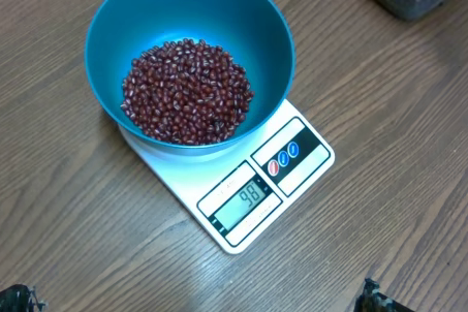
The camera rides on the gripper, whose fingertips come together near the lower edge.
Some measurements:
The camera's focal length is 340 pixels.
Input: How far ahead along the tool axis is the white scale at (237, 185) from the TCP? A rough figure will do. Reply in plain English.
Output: 0.22 metres from the fingertips.
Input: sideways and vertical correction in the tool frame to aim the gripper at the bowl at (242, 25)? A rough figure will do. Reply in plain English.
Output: It's 0.04 metres right and 0.07 metres up in the gripper's frame.
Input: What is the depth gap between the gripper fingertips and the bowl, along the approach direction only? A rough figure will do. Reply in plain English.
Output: The bowl: 0.28 metres.
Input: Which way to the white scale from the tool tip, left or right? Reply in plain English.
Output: That's right.
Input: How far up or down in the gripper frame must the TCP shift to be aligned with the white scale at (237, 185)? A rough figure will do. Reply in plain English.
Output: Go 0.07 metres down.
